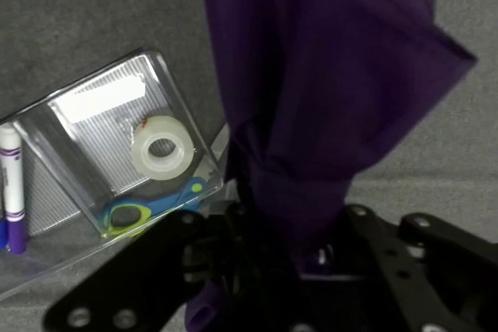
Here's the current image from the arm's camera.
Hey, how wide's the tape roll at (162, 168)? Around 5.3 centimeters, I'd say.
